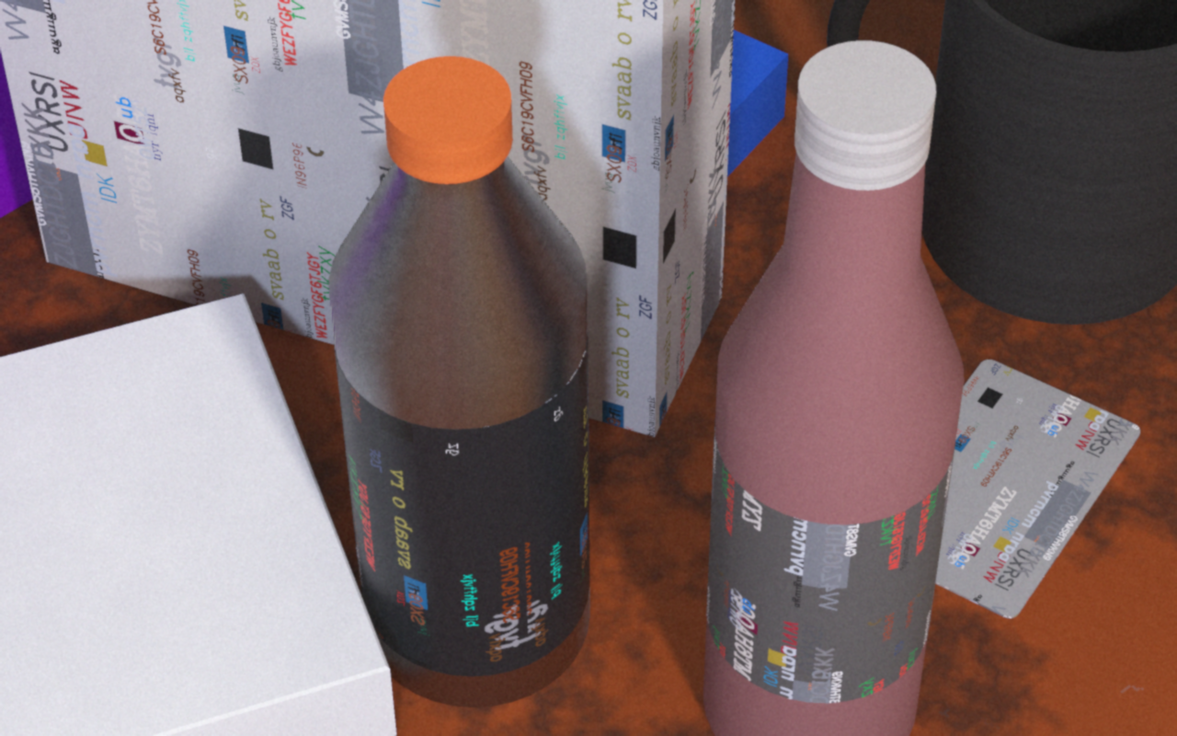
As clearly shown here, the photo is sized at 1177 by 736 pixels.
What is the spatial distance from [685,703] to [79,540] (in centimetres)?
17.6

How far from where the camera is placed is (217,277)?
0.866 metres

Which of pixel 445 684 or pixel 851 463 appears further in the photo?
pixel 445 684

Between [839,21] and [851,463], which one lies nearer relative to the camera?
[851,463]

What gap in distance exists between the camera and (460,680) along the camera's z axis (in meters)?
0.769

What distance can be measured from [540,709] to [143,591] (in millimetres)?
115

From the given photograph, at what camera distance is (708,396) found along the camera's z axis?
0.854m

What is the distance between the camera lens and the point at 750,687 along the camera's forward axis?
0.737 meters

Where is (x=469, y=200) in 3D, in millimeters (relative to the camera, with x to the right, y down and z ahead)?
(-28, -40, 657)

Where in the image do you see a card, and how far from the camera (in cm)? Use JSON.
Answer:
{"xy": [1021, 483], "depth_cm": 83.0}

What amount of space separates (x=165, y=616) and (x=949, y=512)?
0.233 metres

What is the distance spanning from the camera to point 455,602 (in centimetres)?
74.2

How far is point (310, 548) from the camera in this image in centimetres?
77.4

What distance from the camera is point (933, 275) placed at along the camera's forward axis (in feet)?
2.914

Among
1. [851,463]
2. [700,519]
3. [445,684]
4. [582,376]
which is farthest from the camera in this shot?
[700,519]

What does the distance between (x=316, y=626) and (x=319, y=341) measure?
0.139 metres

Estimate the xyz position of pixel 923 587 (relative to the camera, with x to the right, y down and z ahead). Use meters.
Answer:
(0.086, 0.056, 0.713)

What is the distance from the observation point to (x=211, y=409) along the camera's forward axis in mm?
809
